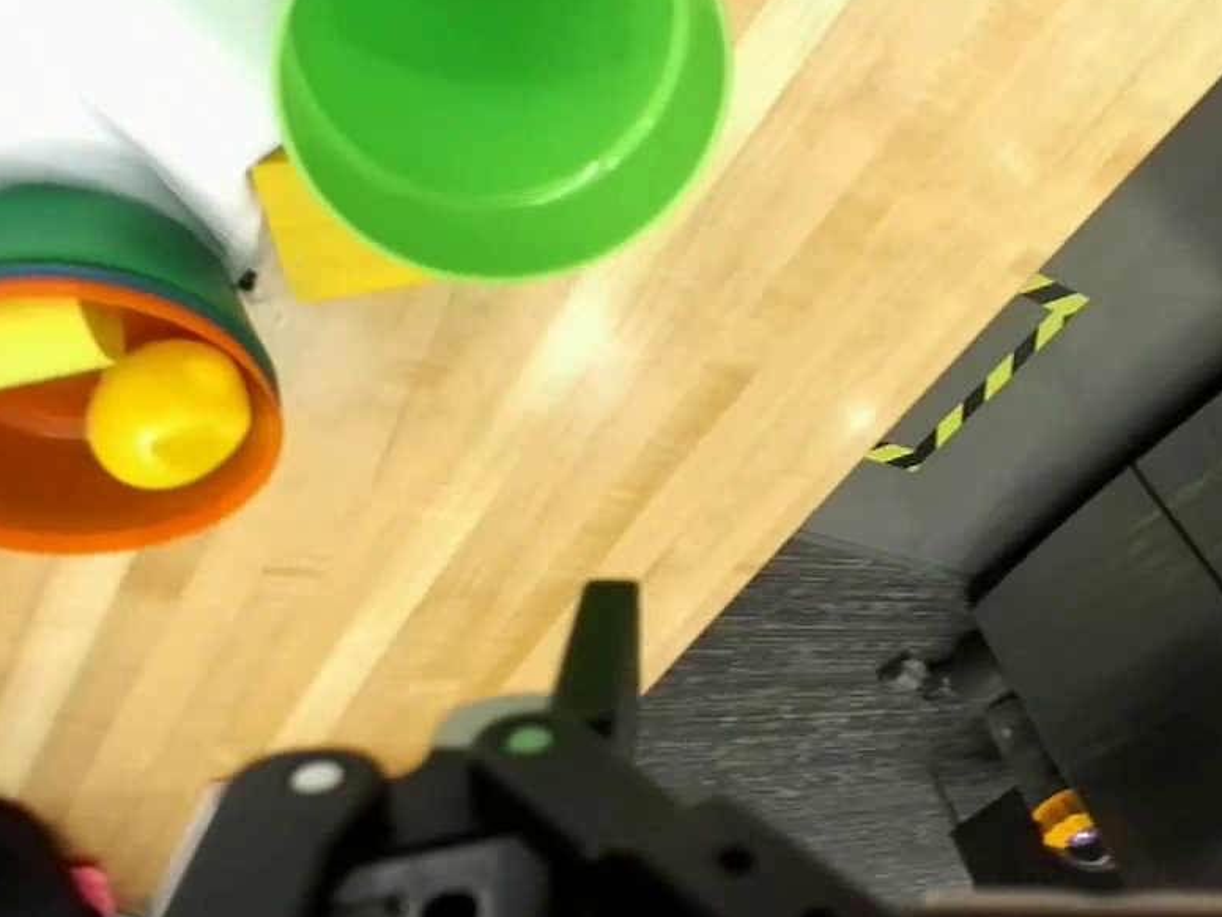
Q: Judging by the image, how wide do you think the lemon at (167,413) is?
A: about 5.2 cm
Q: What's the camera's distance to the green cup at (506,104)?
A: about 28.4 cm
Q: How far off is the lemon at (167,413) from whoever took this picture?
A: about 36.8 cm
